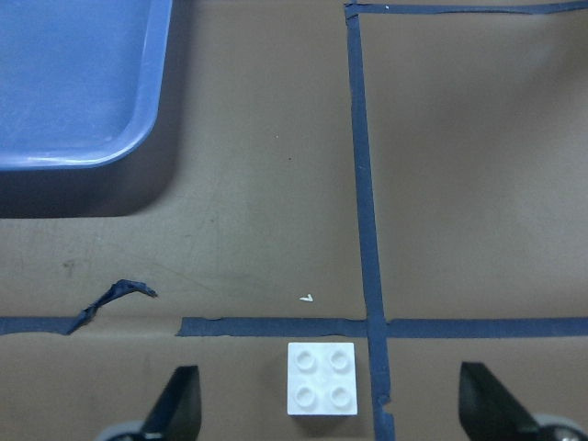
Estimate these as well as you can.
**Question:** From where this photo was taken, how far away is pixel [375, 165]? Use m.
**Answer:** 0.269 metres

**Question:** From where this photo was taken, how far away is pixel [539, 292]? Use m.
**Answer:** 0.235 metres

**Question:** From where this photo was taken, how far away is pixel [491, 424]? Use m.
**Answer:** 0.121 metres

**Question:** From where this photo was taken, how far away is pixel [356, 110]? Use m.
**Answer:** 0.286 metres

